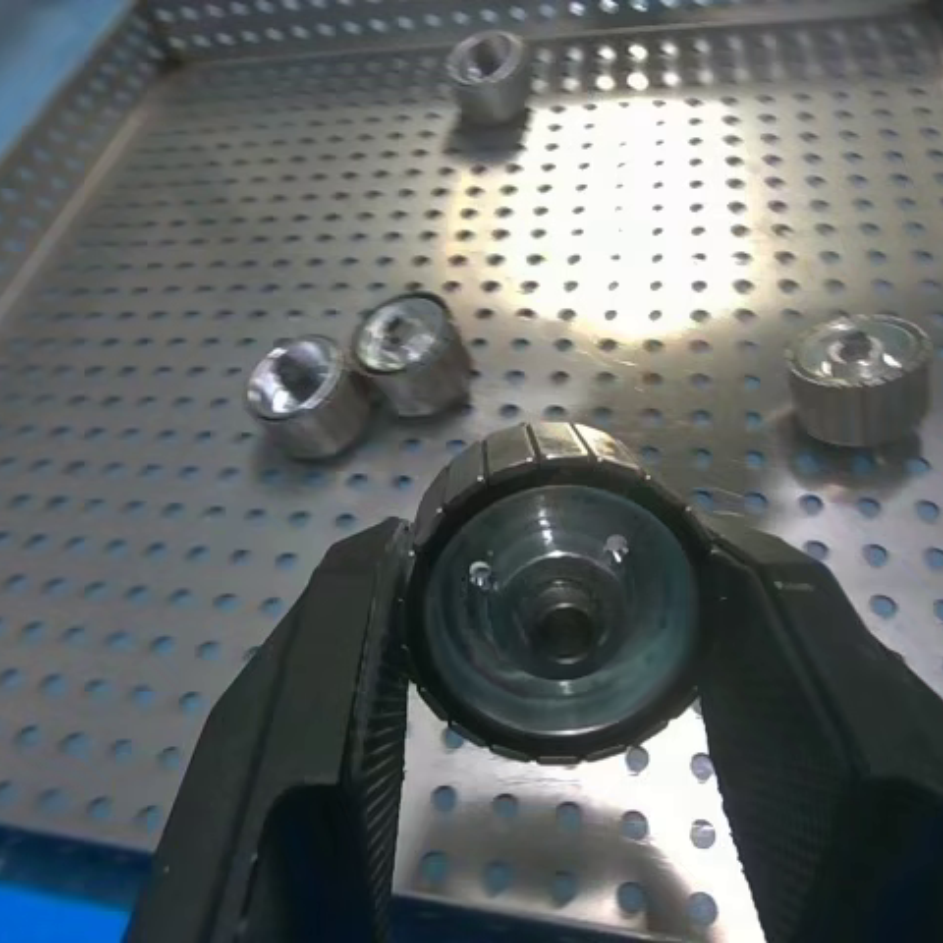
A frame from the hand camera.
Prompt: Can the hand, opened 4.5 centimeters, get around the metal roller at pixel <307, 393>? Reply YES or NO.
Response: YES

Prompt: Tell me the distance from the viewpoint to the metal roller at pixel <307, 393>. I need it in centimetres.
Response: 25.0

